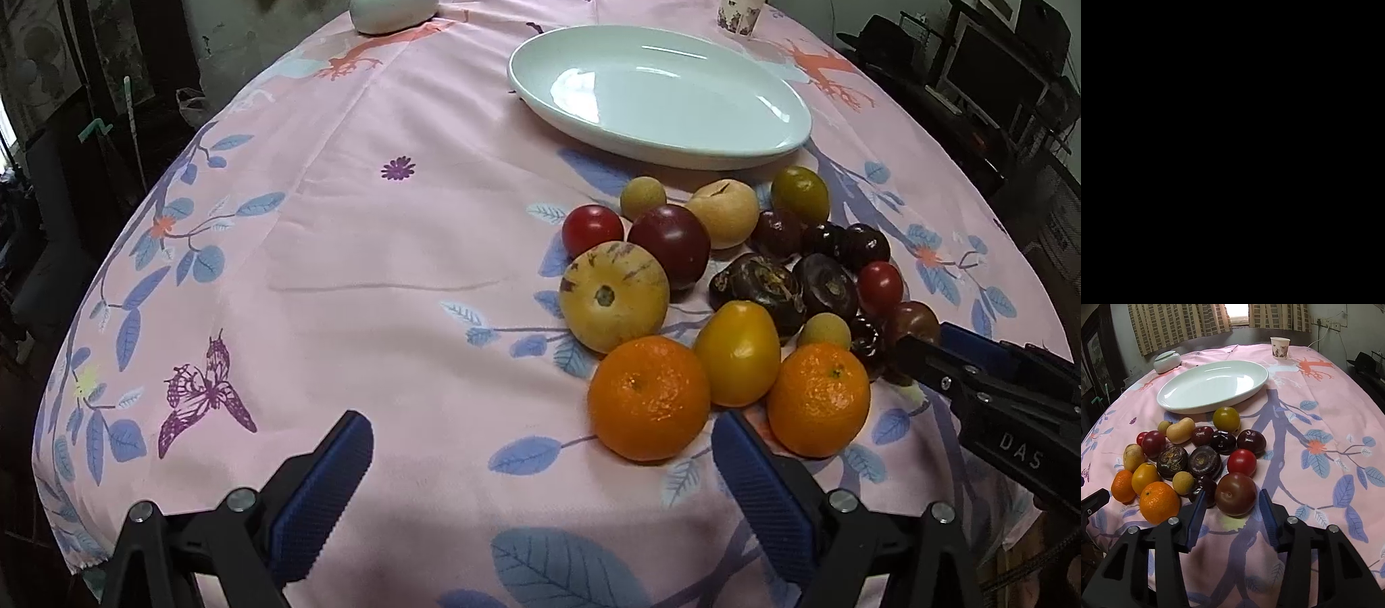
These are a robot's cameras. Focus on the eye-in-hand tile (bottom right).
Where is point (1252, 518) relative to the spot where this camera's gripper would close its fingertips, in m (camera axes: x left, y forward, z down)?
(-0.018, 0.001, 0.023)

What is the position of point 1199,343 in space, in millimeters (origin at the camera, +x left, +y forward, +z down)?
(296, 959, -998)

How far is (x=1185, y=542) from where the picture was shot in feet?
0.209

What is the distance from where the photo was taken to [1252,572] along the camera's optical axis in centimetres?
8.8

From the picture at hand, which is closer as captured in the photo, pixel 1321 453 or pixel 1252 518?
pixel 1252 518

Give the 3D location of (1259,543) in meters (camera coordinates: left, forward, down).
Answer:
(-0.023, 0.106, 0.075)

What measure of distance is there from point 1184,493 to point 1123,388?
5.409ft

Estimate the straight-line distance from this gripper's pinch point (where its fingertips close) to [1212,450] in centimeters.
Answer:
6.4

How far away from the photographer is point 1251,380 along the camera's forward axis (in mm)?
298

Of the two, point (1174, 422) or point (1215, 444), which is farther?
point (1174, 422)

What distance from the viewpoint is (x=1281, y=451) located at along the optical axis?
17.6 centimetres

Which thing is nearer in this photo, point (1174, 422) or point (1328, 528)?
point (1328, 528)

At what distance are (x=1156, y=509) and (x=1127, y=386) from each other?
1.336 m

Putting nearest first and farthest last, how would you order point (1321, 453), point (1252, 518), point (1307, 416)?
point (1252, 518)
point (1321, 453)
point (1307, 416)

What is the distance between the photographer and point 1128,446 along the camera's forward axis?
0.559 ft

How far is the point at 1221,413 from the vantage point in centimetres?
19.2

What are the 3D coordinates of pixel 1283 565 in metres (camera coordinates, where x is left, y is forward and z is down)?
(-0.041, 0.086, 0.089)

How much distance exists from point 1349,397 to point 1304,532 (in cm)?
32.4

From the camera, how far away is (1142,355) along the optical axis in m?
0.952

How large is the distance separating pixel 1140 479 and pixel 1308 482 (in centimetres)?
18.9

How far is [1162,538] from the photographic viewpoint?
0.195 ft

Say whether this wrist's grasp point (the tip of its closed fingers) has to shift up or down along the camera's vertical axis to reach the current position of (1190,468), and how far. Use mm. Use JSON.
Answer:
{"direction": "up", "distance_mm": 22}

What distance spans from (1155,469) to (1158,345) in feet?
4.566

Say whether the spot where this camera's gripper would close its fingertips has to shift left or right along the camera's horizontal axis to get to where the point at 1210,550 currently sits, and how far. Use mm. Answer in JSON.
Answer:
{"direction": "left", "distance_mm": 21}

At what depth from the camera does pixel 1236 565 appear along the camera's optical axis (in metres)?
0.093

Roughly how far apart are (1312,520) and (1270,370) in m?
0.385

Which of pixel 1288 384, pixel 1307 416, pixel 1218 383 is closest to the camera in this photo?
pixel 1307 416
